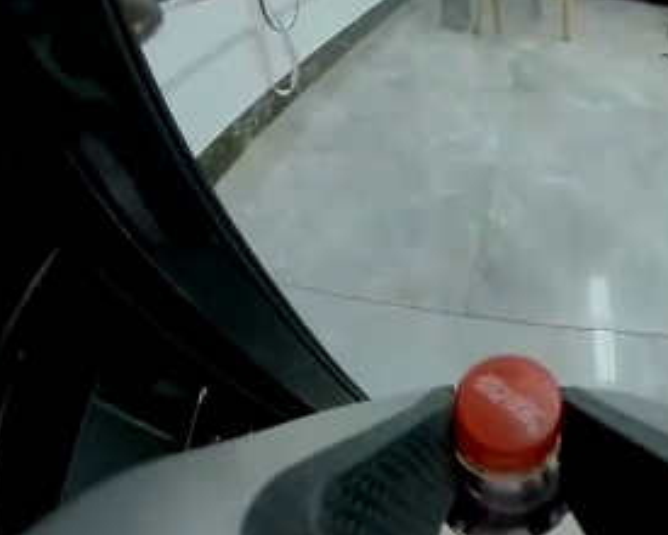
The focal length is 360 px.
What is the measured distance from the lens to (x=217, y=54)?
902mm

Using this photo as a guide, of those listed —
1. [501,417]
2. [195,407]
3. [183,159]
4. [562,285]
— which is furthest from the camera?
[562,285]

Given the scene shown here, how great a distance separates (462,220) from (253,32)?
785mm

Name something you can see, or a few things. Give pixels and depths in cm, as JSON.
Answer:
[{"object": "red cap", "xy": [508, 417], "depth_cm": 9.7}]

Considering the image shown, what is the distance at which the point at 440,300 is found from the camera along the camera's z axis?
641 mm

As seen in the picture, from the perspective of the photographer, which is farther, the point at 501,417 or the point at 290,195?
the point at 290,195

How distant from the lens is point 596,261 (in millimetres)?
577

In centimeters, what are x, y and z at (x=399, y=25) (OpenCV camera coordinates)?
(22.8, -115.9, 157.1)

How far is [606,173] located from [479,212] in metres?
0.35

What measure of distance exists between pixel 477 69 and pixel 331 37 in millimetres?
579

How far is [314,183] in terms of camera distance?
0.93 metres

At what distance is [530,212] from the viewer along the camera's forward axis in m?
0.69

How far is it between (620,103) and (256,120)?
1.15 m

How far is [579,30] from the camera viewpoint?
1259mm

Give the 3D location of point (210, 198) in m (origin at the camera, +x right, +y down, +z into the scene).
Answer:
(-0.072, -0.037, 0.223)

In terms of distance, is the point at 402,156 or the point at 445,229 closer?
the point at 445,229

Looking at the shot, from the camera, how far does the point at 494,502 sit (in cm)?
10.2

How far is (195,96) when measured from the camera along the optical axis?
0.89m
